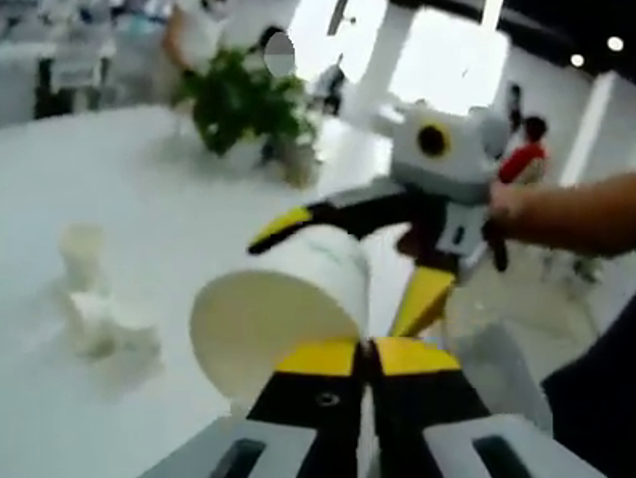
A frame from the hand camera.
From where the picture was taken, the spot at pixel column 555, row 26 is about three hundred seventy centimetres away.
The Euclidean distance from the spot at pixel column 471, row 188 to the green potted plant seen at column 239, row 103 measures seventy-two centimetres.
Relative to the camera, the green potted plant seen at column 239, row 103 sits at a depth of eighty centimetres.
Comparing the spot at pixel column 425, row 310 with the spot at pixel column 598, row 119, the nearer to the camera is the spot at pixel column 425, row 310.
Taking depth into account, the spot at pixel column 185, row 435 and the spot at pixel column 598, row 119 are six hundred two centimetres apart.
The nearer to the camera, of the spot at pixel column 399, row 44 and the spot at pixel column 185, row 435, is the spot at pixel column 185, row 435.
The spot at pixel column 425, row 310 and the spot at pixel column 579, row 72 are six hundred seventy-eight centimetres apart.
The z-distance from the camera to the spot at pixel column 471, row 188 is twenty-three centimetres.
